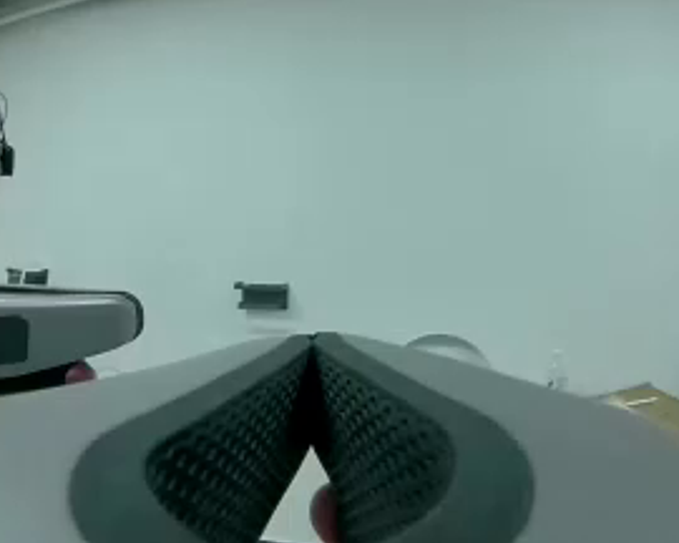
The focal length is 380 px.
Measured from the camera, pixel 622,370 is 1212 mm away.
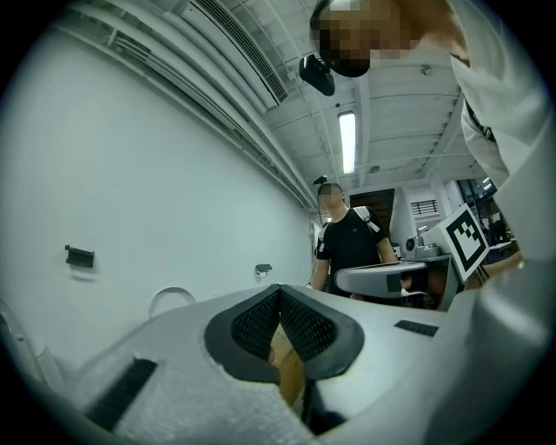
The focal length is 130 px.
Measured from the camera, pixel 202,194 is 1109 mm away.
